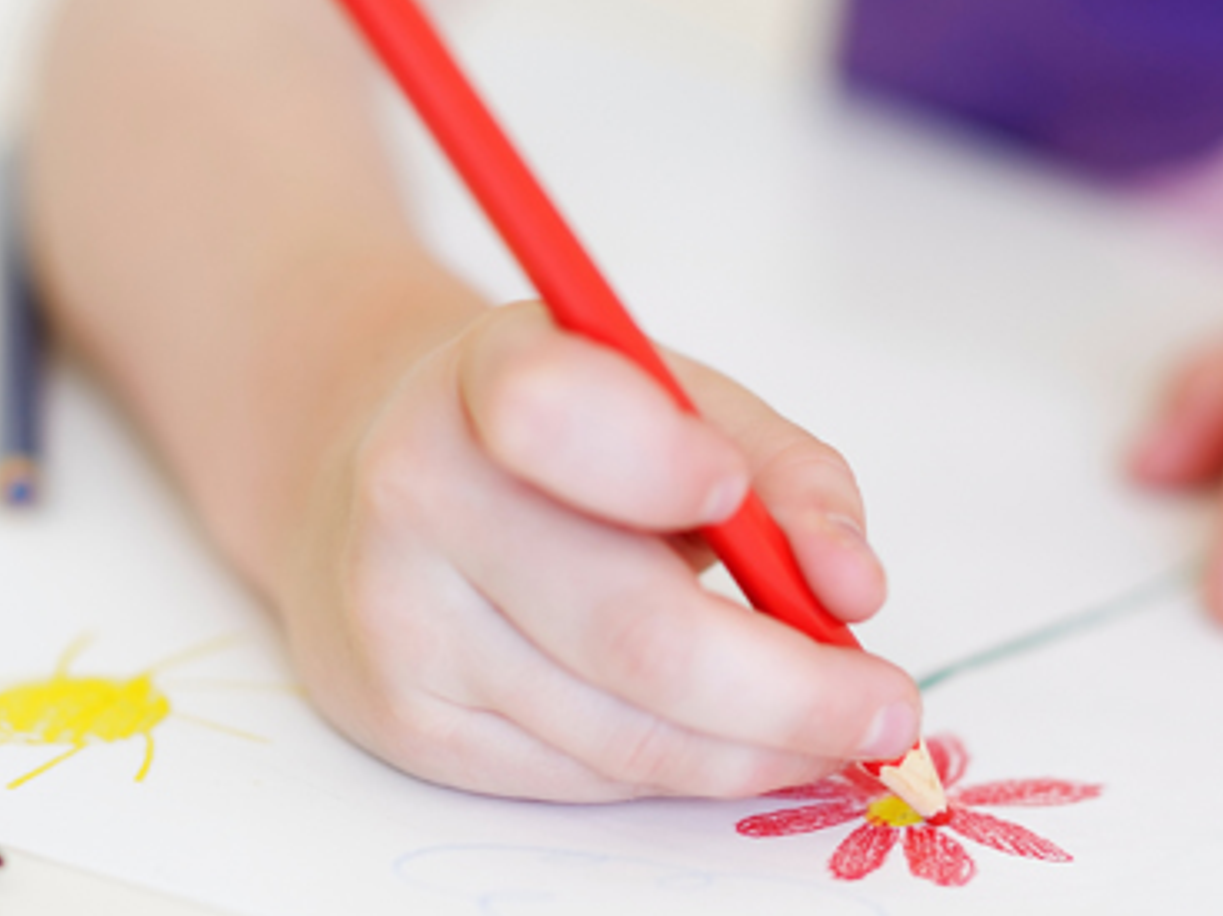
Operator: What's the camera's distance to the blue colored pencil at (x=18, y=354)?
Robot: 455 mm.
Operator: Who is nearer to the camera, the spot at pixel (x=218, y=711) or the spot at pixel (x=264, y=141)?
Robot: The spot at pixel (x=218, y=711).
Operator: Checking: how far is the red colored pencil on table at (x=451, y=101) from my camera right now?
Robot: 331 mm.
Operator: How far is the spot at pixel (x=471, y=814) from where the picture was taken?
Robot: 348 mm.
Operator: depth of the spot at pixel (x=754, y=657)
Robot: 322 mm.
